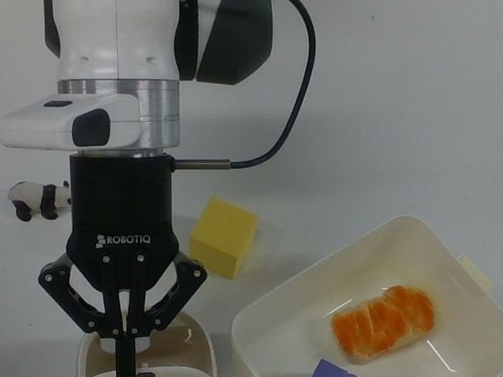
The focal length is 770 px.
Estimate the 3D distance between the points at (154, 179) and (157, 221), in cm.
3.1
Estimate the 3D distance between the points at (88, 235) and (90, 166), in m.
0.055
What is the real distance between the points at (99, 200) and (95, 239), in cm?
3.8
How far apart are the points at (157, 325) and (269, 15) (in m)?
0.262
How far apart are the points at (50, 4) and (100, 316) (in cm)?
23.7
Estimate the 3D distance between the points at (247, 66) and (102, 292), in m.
0.222
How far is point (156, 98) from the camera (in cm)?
52.5
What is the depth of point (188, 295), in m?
0.578
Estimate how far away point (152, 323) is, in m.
0.584
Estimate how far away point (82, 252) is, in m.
0.563
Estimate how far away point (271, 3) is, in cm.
61.3
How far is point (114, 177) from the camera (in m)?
0.531
